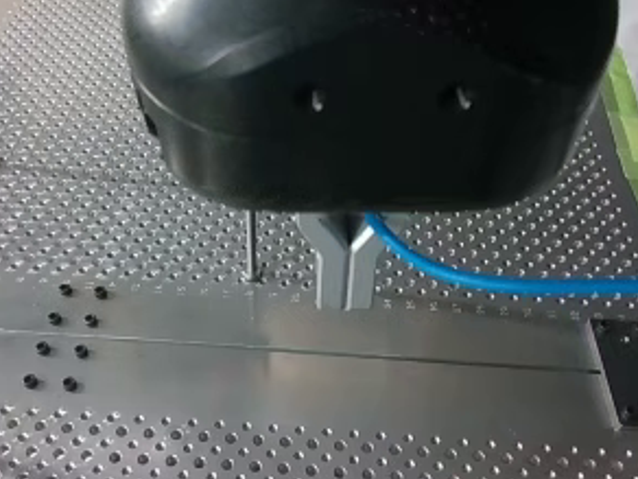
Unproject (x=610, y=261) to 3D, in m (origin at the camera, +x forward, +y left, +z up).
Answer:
(0.626, -0.268, -0.020)

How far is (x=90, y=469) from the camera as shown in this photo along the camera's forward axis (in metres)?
0.460

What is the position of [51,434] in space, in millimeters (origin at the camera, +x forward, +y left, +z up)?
(476, 195, -142)

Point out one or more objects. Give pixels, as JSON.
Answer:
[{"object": "blue cable", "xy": [501, 281]}]

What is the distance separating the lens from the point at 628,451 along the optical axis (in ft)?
1.631

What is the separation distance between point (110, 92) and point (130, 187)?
0.543ft

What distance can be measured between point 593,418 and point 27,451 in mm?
419

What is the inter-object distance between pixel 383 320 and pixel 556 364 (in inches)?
5.58

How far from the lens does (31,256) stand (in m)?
0.591

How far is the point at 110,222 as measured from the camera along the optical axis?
2.052 ft

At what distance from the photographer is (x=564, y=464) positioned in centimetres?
48.8

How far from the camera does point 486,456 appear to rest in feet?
1.594

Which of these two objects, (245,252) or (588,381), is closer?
(588,381)

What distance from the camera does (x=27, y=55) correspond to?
2.648 feet

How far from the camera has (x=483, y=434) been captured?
49.8 centimetres

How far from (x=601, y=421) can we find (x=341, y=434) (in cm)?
19.8

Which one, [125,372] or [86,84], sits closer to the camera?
[125,372]

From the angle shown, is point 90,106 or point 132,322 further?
point 90,106
